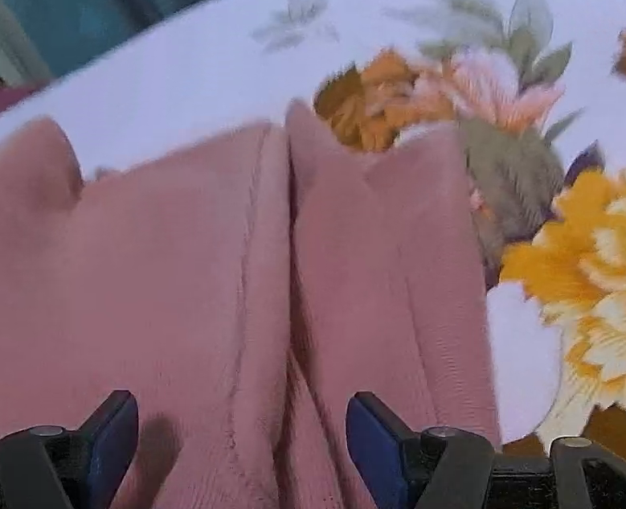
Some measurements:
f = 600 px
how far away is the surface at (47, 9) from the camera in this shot 47 inches
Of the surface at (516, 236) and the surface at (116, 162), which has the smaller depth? the surface at (516, 236)
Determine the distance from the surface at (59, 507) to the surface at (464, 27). 11 inches
